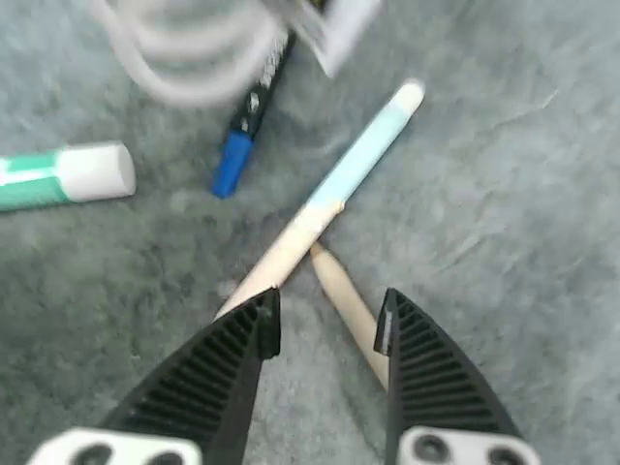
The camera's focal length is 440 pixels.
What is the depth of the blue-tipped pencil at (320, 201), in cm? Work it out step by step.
Physical size ≈ 1.3 cm
Edge pixels: (312, 195), (336, 214)
Apparent size = √((336 − 312)² + (214 − 195)²) = 31 px
Depth = focal length × physical size ÷ apparent size = 440 × 1.3 ÷ 31 = 18.5 cm
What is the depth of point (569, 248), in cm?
19.1
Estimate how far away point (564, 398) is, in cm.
18.4
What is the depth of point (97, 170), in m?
0.165
